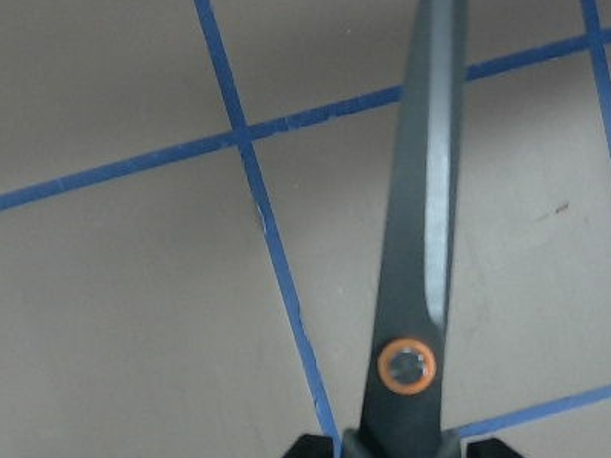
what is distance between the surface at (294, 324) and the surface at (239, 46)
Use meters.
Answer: 0.185
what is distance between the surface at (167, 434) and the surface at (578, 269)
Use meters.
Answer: 0.303
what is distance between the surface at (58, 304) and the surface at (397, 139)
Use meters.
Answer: 0.395
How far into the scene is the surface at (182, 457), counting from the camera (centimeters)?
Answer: 48.6
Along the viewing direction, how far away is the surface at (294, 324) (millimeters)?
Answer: 476
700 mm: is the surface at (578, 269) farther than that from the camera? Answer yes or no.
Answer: no
